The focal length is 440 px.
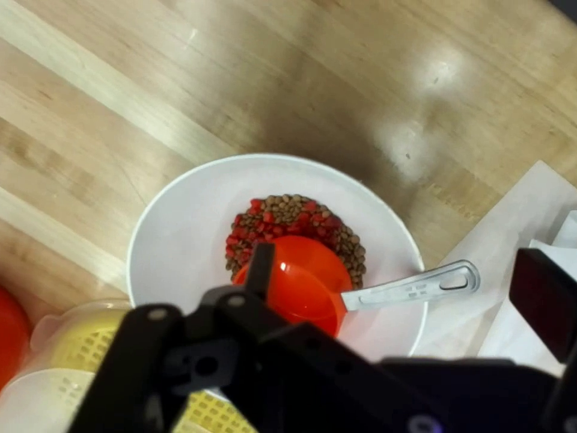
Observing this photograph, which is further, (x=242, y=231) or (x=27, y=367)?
(x=27, y=367)

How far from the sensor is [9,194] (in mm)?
347

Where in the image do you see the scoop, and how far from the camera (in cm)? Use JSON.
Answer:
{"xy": [306, 279], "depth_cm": 26.2}

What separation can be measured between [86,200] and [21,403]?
0.156 m

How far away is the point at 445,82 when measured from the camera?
0.861ft

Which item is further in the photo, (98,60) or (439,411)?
(98,60)

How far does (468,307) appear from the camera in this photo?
0.318 m

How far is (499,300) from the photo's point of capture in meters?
0.309

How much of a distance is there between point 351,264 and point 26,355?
0.950 feet

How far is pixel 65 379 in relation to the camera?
1.066ft

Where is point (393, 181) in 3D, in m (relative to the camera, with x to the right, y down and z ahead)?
(0.071, -0.024, 0.292)

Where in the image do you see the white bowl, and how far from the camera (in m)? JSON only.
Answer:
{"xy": [187, 241], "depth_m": 0.289}

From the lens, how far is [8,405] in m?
0.335

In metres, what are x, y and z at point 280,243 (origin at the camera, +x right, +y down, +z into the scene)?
(-0.005, 0.017, 0.277)

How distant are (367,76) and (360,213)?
0.278 ft

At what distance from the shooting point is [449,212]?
0.294 m

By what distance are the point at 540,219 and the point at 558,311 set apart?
18.2 centimetres

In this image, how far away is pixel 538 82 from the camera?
25.4cm

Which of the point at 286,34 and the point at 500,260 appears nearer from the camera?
the point at 286,34
